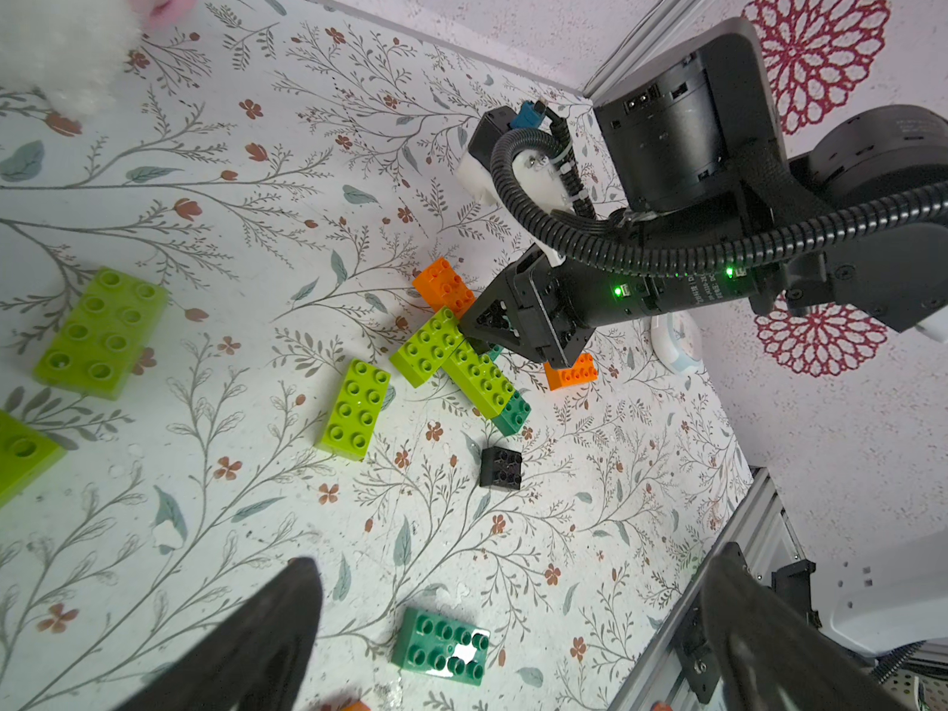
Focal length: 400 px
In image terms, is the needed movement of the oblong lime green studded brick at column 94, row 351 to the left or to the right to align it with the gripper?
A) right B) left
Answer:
A
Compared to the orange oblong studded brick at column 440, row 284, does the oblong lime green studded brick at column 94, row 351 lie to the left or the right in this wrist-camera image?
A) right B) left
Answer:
B
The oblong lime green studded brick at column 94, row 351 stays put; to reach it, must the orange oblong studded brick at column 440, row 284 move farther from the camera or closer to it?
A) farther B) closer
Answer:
B
